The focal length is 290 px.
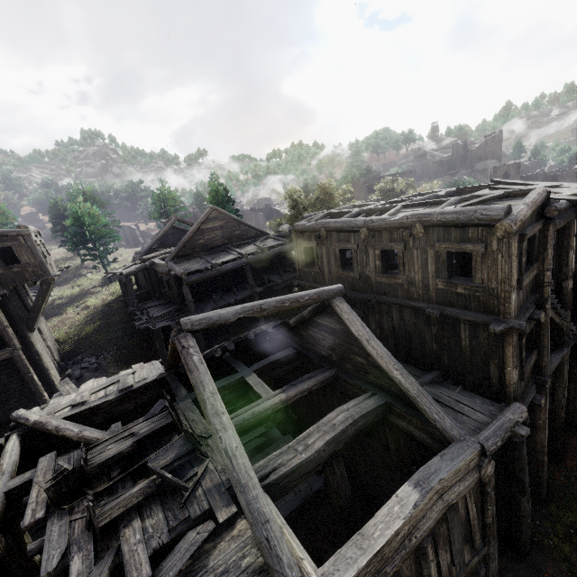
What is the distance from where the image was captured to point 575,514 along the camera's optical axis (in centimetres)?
955

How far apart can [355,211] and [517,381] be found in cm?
872

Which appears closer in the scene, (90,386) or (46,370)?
(90,386)

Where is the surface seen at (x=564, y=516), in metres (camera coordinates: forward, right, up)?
(9.98, 9.56, -7.87)

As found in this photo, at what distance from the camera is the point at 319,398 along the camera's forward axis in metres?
11.8

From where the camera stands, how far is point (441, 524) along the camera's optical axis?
19.2ft

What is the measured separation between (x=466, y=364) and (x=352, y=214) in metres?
7.57

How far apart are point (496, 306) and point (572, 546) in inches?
334

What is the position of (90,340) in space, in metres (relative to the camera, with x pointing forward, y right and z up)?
(21.53, -14.77, -3.87)

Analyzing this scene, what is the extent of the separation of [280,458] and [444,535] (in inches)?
145

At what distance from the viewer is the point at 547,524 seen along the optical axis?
9734mm

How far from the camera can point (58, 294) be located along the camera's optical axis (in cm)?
3178

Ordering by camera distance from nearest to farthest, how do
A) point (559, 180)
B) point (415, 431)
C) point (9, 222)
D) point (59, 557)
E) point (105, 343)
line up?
point (59, 557) < point (415, 431) < point (105, 343) < point (9, 222) < point (559, 180)

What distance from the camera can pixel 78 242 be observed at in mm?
31422

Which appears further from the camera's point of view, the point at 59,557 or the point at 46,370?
the point at 46,370

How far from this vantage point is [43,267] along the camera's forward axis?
16.2 meters

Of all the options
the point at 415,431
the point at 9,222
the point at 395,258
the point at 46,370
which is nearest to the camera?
the point at 415,431

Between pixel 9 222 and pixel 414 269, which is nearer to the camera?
pixel 414 269

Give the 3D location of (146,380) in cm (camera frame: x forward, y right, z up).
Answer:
(1108, -545, -355)

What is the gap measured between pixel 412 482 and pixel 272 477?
286 cm

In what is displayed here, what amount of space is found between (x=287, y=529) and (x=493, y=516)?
5.34 metres

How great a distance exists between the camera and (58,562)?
5.15 meters

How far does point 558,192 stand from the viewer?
8.98 meters
